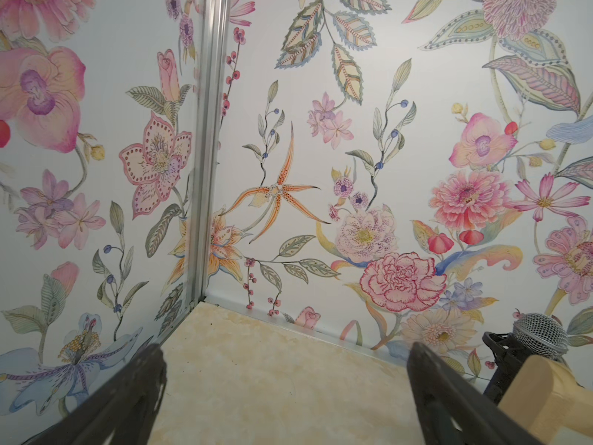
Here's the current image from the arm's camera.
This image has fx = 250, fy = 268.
The point at (113, 128) and the point at (195, 350): which one is nearer to the camera?
Answer:
The point at (113, 128)
Is the distance from the camera to the point at (131, 114) greater than the distance to the point at (367, 323)?
Answer:
No
Let me know the depth of the point at (364, 164).
Answer:
47.7 cm
In this picture, how far from the camera is the point at (248, 43)?
Answer:
46.6 cm
What's the camera depth reading for the point at (472, 295)?
Answer:
50.0 cm
Any idea how far the point at (367, 323) is from the point at (248, 43)?
Answer:
58.6 cm
Could you work out the distance between the point at (113, 128) and the point at (364, 164)?
Answer:
40.6 cm
